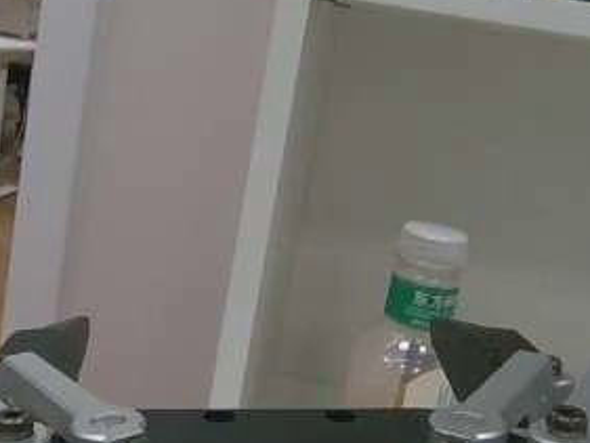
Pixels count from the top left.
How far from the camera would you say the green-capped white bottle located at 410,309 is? roughly 19.5 inches
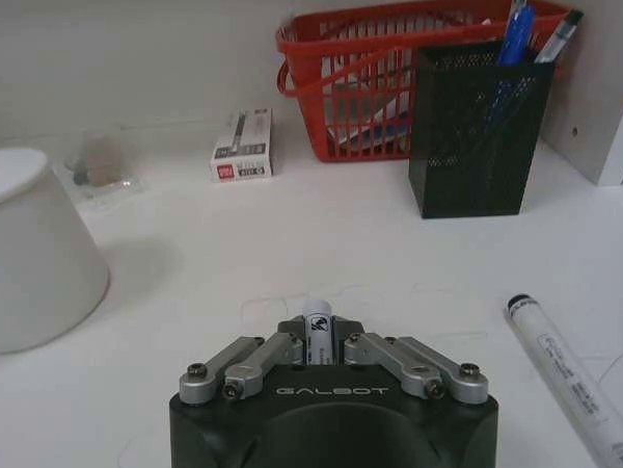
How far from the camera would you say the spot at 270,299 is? roughly 10.1 inches
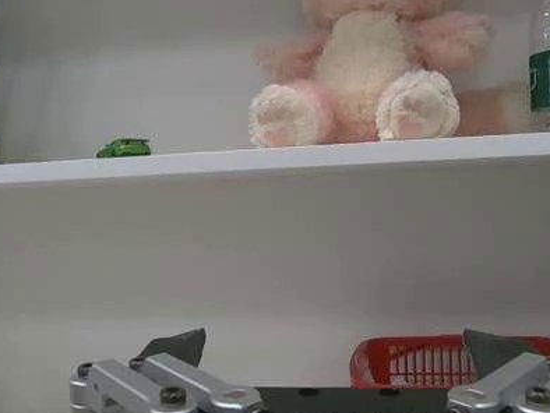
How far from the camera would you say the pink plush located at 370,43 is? roughly 22.0 inches
